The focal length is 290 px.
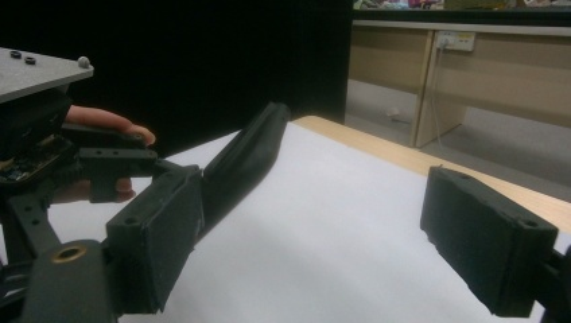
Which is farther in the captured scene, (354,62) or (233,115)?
(354,62)

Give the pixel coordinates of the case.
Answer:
[243,158]

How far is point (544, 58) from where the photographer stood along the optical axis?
1178 millimetres

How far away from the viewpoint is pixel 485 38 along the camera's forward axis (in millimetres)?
1296

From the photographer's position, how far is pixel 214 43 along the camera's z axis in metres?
1.199

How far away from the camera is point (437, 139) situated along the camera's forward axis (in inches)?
71.34

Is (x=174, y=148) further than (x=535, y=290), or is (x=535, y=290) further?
(x=174, y=148)

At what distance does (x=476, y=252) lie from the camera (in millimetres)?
76

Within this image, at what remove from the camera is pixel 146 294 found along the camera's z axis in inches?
2.57

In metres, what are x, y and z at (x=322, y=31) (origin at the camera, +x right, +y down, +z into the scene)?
(0.178, -0.625, 1.400)

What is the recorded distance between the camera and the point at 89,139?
0.205 m

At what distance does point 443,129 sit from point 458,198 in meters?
2.009

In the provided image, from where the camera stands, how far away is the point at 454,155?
5.483 ft

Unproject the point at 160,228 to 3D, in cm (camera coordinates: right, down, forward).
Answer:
(-2.9, 1.5, 6.8)

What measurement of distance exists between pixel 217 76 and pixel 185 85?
166 mm

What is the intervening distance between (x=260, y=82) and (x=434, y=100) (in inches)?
37.20

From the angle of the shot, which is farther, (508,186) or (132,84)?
(132,84)

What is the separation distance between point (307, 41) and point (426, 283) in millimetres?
1377

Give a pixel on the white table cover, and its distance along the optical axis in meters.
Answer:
(323, 236), 0.328 meters
